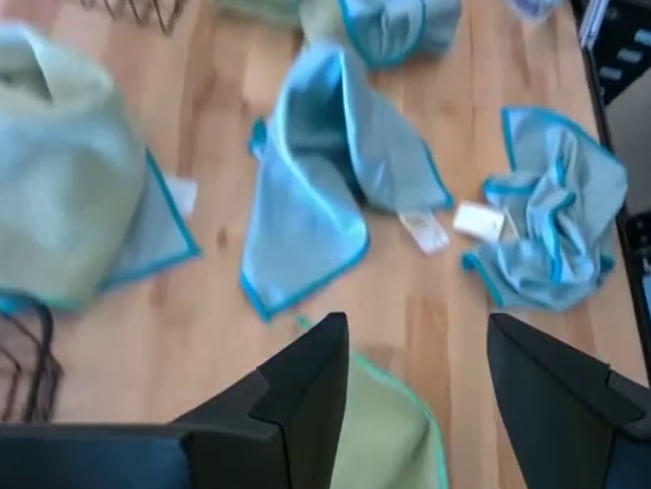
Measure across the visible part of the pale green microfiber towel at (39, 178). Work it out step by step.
Physical span ≈ 19.1 cm
Endpoints: (39, 33), (39, 297)
Span in pixels = 297 − 33 = 264 px
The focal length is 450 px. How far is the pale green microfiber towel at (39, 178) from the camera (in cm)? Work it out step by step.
Depth = focal length × physical span ÷ span in pixels = 450 × 19.1 ÷ 264 = 32.6 cm
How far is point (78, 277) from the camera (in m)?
0.328
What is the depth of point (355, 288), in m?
0.415
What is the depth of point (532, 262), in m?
0.460
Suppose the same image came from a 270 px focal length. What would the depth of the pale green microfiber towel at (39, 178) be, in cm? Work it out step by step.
Depth = focal length × physical span ÷ span in pixels = 270 × 19.1 ÷ 264 = 19.5 cm
